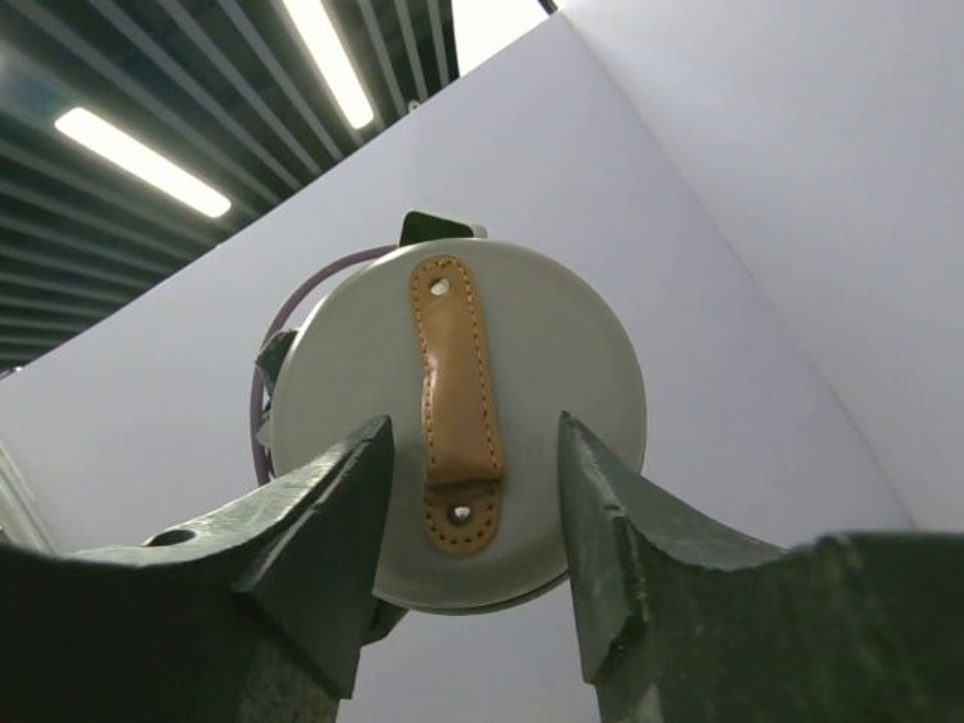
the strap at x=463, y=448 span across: 1.8cm.
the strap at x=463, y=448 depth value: 14.3cm.
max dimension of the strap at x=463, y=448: 8.0cm.
